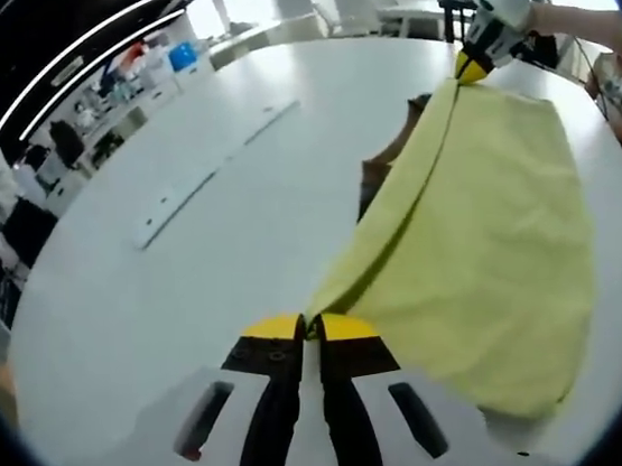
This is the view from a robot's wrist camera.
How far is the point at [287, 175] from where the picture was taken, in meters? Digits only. 0.222
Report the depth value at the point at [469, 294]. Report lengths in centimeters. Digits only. 11.5
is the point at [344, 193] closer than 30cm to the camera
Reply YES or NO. YES.
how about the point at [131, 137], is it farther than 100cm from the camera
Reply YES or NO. NO.
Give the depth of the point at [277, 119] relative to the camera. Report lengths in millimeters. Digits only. 300
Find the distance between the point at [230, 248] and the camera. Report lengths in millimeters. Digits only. 190
